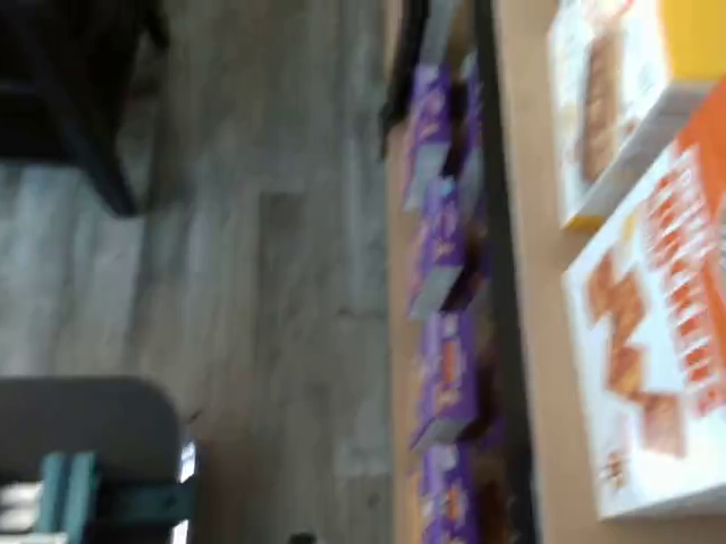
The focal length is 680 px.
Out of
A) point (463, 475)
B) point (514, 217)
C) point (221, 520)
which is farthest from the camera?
point (221, 520)

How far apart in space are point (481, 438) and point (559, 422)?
59.6 cm

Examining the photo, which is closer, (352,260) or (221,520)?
(221,520)

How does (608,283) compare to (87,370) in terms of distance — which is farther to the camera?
(87,370)

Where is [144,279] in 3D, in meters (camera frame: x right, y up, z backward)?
(-0.390, 0.009, -1.173)

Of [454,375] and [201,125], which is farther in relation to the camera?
[201,125]

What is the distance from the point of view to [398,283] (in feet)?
3.76

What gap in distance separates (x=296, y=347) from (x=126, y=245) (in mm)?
352

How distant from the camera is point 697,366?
0.880ft

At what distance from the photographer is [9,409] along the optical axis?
71.4 centimetres

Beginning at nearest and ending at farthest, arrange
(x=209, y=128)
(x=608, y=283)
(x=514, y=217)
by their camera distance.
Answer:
(x=608, y=283), (x=514, y=217), (x=209, y=128)

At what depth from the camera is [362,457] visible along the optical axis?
1080 mm

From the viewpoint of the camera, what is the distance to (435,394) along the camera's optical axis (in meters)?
0.85

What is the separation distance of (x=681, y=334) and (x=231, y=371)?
0.92 m

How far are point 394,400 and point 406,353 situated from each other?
0.262 ft

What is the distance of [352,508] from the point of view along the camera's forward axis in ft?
3.43

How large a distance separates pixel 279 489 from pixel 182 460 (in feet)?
1.16

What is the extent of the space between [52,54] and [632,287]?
31.47 inches

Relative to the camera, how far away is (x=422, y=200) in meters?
1.14

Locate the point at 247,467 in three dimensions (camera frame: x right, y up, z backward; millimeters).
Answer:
(-192, -282, -1057)

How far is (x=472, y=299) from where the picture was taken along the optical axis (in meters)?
1.04

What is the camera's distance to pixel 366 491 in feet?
3.47

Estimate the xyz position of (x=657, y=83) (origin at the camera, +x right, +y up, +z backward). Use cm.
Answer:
(13.0, 9.2, -31.4)
